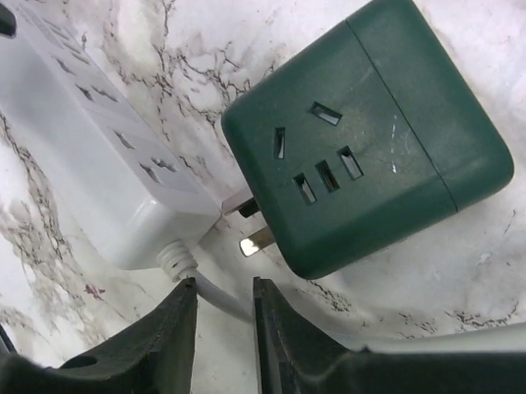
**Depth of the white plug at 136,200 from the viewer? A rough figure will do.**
About 13 centimeters

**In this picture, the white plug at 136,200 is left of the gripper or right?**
Left

